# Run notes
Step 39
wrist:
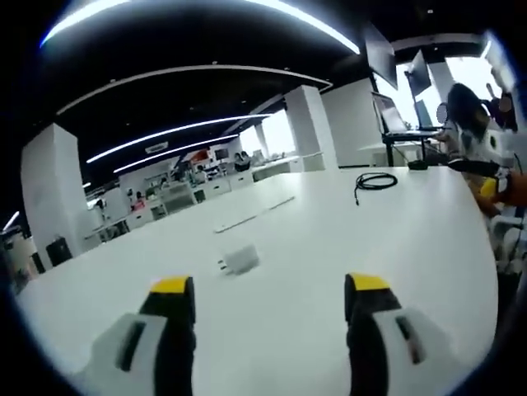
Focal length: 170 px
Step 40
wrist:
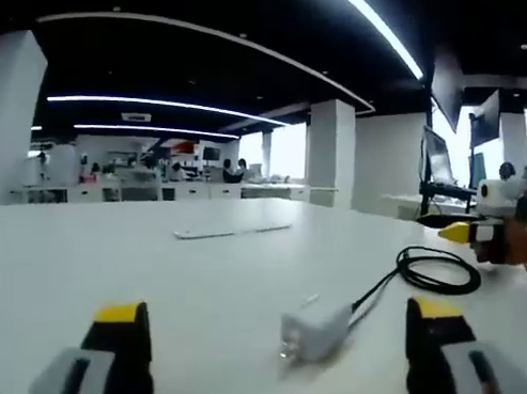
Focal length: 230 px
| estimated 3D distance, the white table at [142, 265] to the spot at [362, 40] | 131 inches. |
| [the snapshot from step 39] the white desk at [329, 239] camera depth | 11 inches. |
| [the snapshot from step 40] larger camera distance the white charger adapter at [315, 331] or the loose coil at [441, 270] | The loose coil. |
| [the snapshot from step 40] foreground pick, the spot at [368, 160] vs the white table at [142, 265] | The white table at [142, 265]. |
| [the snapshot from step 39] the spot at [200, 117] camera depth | 171 inches. |
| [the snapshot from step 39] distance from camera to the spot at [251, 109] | 202 inches. |
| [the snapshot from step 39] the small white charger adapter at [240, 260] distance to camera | 10 inches. |
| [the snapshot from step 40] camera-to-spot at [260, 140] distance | 228 inches. |
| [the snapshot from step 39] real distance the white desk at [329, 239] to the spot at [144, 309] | 11 inches. |
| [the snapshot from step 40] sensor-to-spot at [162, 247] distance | 14 inches. |
